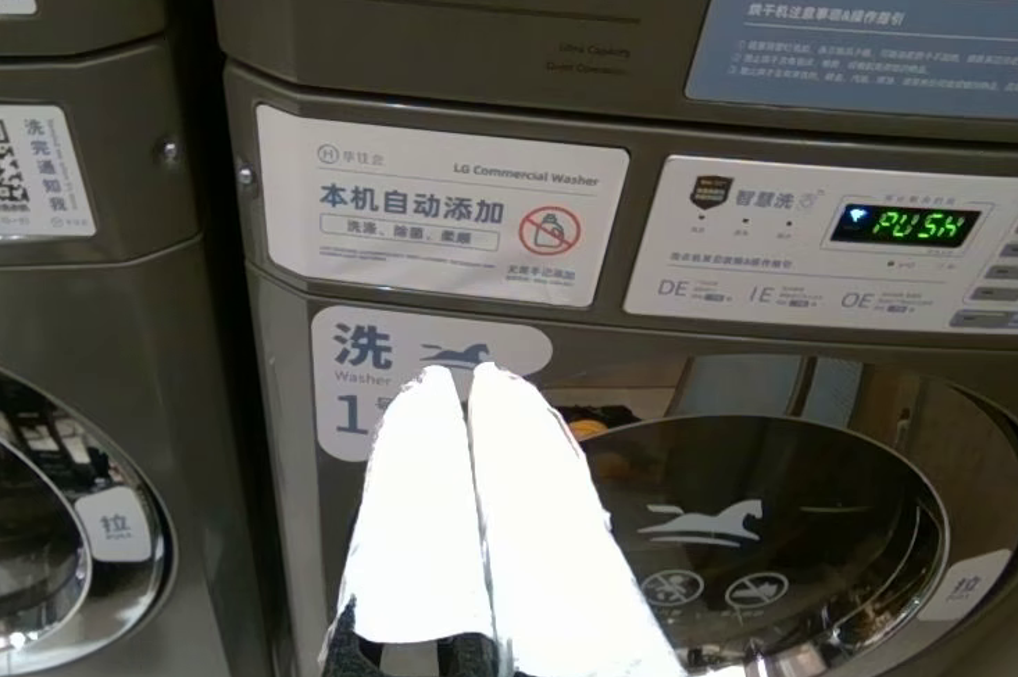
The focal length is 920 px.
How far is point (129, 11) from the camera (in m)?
0.457
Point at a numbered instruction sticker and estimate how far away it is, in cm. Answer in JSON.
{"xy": [463, 215], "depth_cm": 49.0}
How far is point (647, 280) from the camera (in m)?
0.508
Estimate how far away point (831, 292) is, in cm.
50.5
